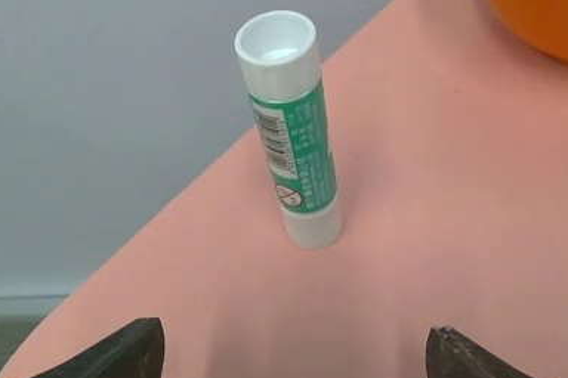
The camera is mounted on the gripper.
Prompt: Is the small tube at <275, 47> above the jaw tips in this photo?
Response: yes

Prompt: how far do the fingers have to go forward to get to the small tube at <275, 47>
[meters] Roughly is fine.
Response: 0.05

